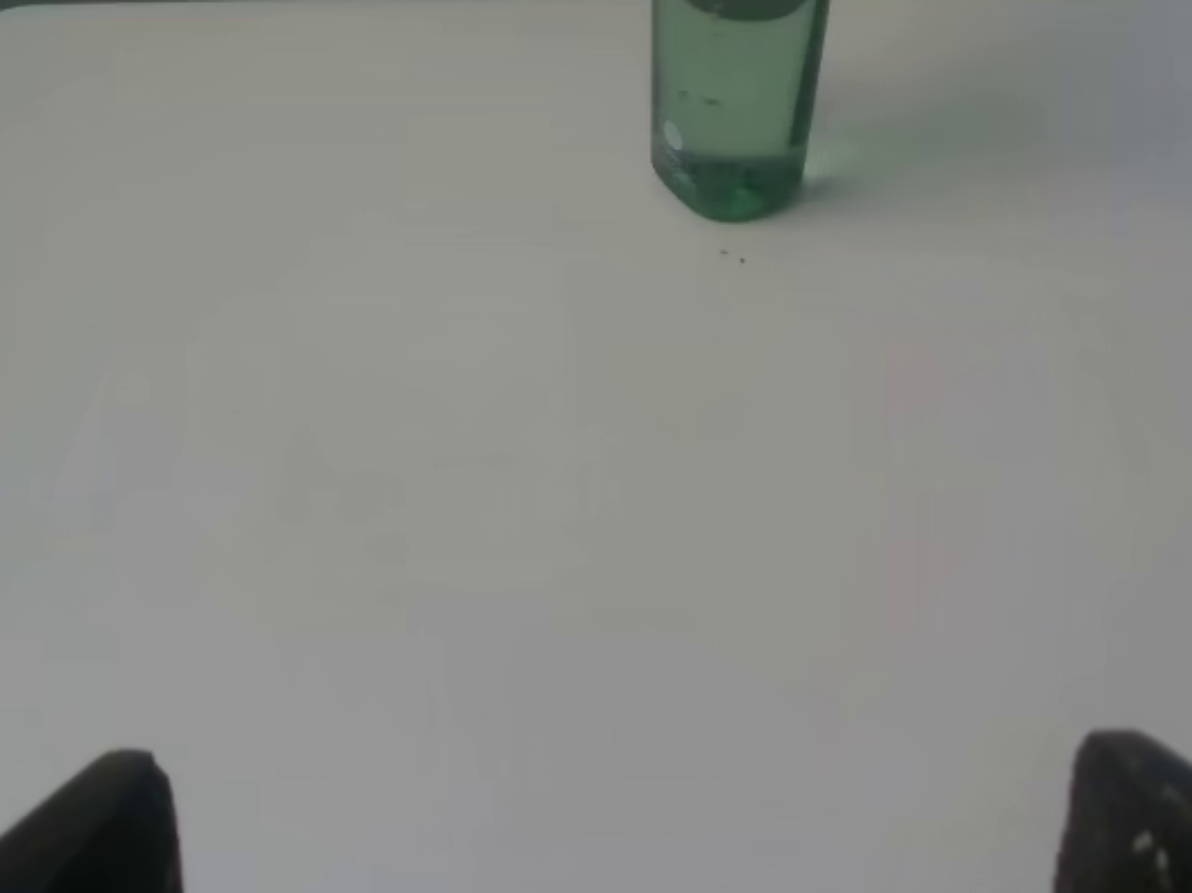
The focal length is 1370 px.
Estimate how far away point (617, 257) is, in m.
0.554
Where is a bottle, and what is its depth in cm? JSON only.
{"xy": [742, 71], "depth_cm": 50.6}
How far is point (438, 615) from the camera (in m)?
0.445
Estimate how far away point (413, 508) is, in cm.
47.3
